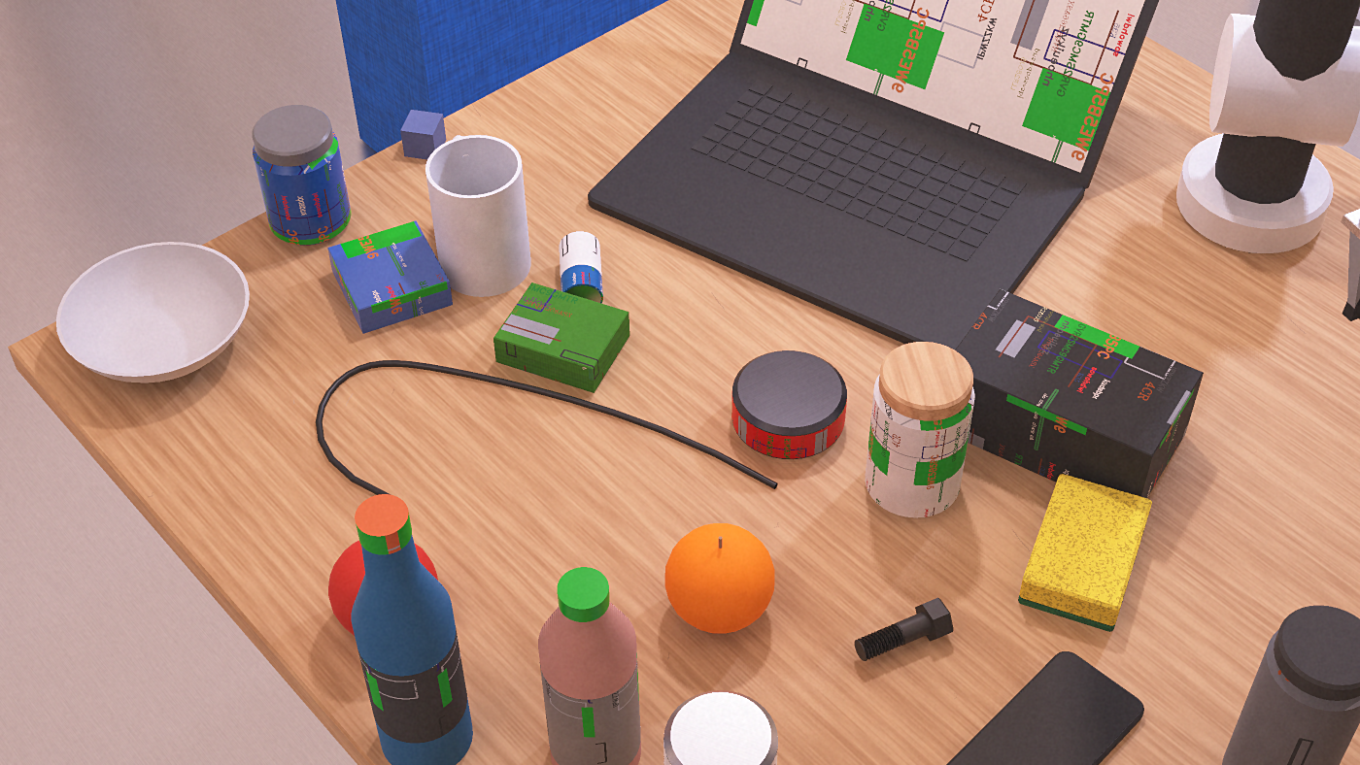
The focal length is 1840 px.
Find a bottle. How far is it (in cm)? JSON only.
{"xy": [408, 644], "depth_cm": 107.5}
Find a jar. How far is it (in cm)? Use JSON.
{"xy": [919, 429], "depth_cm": 124.1}
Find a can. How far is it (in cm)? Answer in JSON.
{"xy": [789, 404], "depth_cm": 134.5}
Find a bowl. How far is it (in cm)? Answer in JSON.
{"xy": [153, 312], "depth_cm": 145.9}
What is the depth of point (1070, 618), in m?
1.255
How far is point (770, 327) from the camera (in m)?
1.448
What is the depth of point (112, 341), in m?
1.437
